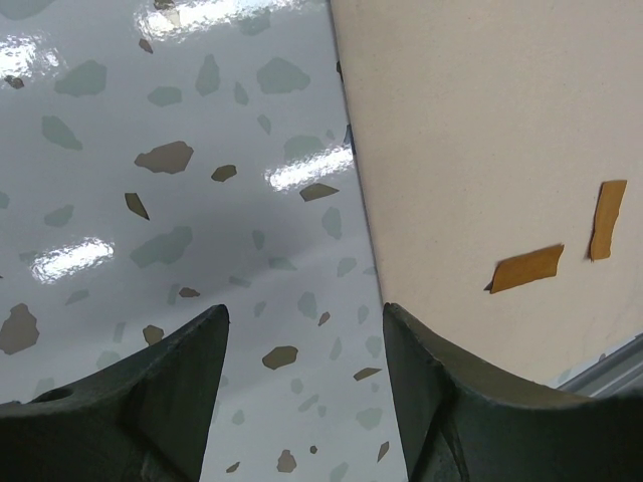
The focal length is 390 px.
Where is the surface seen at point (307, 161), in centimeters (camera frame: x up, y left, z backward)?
(3.6, 0.9, -17.1)

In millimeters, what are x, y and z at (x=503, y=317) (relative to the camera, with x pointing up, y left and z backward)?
(-49, -118, -261)

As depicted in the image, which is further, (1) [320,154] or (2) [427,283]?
(2) [427,283]

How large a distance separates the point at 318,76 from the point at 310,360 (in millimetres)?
143

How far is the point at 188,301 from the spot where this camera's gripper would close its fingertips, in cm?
6.0

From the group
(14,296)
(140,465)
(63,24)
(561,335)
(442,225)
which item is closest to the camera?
(140,465)

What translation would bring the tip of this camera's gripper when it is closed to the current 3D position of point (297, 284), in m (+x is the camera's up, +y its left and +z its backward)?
(0.005, 0.007, -0.044)

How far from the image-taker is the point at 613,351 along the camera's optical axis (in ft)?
1.133

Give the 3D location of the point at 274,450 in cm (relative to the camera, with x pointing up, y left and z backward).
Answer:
(-12.1, 3.1, -22.9)

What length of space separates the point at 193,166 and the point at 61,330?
0.086 meters

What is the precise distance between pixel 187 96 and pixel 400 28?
0.091 m

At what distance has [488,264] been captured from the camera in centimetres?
23.5

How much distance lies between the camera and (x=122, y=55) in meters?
0.132

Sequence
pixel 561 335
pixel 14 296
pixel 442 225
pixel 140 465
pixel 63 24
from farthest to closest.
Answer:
pixel 561 335
pixel 442 225
pixel 14 296
pixel 63 24
pixel 140 465

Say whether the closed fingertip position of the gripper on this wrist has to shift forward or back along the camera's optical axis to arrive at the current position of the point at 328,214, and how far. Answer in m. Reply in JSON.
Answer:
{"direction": "forward", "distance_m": 0.036}

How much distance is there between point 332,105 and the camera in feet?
0.541

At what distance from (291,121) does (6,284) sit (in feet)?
0.409

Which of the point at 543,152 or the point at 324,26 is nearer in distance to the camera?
the point at 324,26

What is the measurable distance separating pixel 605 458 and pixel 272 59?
153 millimetres

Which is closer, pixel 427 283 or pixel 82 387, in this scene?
pixel 82 387

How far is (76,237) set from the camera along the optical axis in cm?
14.7

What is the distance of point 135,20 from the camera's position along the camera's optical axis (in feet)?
0.424

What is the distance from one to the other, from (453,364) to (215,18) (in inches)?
5.38

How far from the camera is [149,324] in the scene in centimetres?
17.1

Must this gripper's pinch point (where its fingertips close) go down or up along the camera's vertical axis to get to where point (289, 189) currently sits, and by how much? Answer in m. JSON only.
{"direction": "up", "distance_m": 0.049}

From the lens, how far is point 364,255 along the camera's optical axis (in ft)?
0.657

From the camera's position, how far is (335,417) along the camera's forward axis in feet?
0.779
